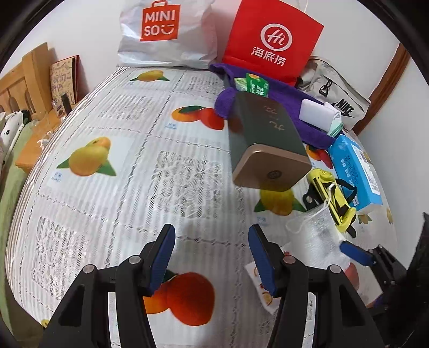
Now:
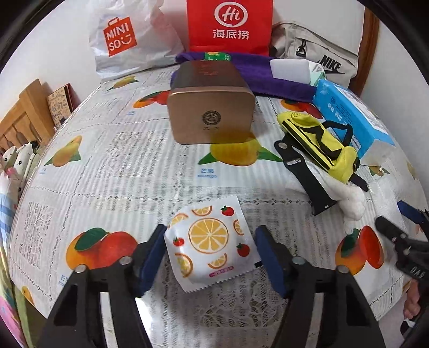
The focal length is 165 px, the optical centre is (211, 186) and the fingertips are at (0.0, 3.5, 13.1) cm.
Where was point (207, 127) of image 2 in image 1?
[267, 179]
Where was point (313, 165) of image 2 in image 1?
[328, 220]
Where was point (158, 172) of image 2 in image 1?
[221, 216]
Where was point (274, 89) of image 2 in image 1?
[305, 136]
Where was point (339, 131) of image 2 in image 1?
[347, 190]
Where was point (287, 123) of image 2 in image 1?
[317, 180]
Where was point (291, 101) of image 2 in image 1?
[312, 147]
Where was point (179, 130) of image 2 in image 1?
[242, 176]
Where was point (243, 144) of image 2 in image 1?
[283, 193]
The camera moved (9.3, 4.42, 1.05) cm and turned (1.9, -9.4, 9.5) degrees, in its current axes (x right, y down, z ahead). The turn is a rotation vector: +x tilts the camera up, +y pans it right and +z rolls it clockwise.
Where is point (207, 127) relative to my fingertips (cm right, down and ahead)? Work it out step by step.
Same point in image 1: (267, 179)
Lens distortion: small
With the camera's turn undone = (267, 179) rotated by (-1.9, 9.4, -9.5) degrees = (297, 172)
Shift in x = 297 - 207 = 90 px
Pixels from centre = 297 - 211 = 86 px
Depth = (focal length * move right - pixels from centre * move ahead) / shift = (165 * 9.3 - 86 * 1.05) / 90 = (1534.5 - 90.3) / 90 = 1444.2 / 90 = 16.0 cm
Right of the camera ≈ -0.4 cm
Down from the camera ≈ -6.0 cm
Offset = (right, down, depth) - fingertips = (-0.4, -6.0, 16.0) - (0.0, 3.5, 13.1) = (-0.4, -9.5, 2.9) cm
Between the fingers? no
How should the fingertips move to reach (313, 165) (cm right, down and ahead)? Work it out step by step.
Same point in image 1: (328, 220)
Lens distortion: too large to triangulate
Depth ≈ 14.8 cm
Right of the camera ≈ 10.6 cm
Down from the camera ≈ -2.2 cm
Offset = (right, down, depth) - fingertips = (10.6, -2.2, 14.8) - (0.0, 3.5, 13.1) = (10.6, -5.7, 1.7) cm
Between the fingers? no
